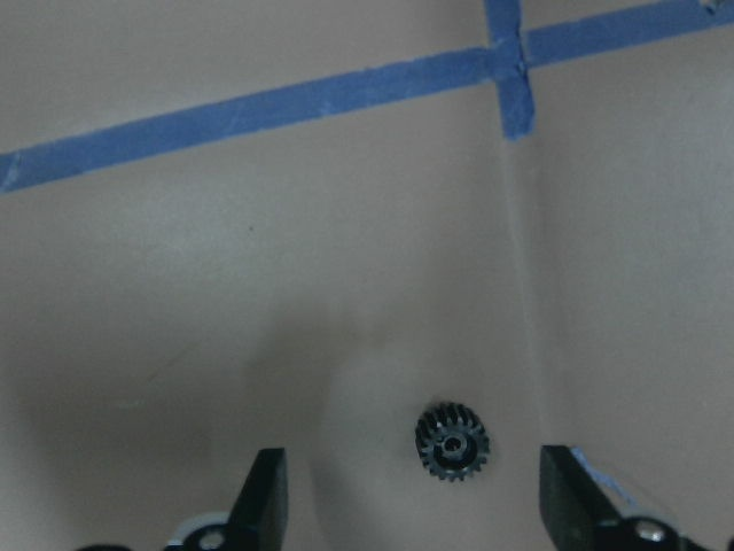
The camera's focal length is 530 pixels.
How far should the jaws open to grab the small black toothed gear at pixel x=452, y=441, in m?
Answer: Best guess: 0.021 m.
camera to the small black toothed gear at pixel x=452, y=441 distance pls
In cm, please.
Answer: Depth: 16.7 cm.
